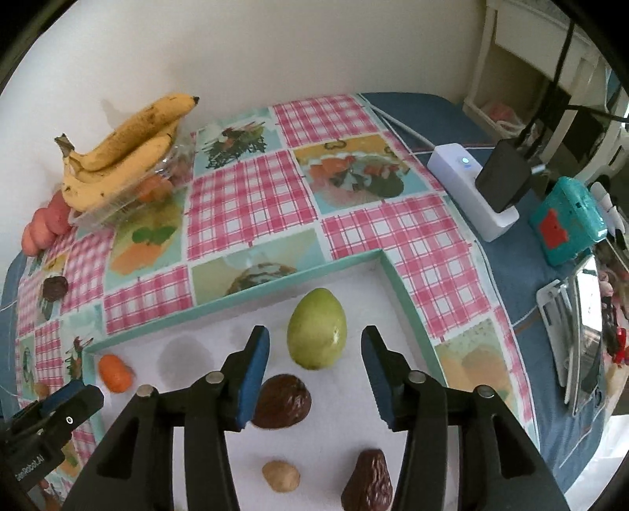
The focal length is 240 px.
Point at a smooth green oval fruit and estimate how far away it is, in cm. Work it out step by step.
Pixel: (317, 325)
Edges: (317, 288), (317, 369)
Size in pixels = 369 - 288 = 81 px
Real size ~ 4.9 cm
Depth = focal length * real size / size in pixels = 240 * 4.9 / 81 = 14.5 cm
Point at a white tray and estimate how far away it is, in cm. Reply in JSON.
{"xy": [341, 425], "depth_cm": 14.3}
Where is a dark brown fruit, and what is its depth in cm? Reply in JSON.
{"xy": [285, 399], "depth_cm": 12.9}
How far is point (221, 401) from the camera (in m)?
0.066
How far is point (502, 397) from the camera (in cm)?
13.7
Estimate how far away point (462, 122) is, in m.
0.290
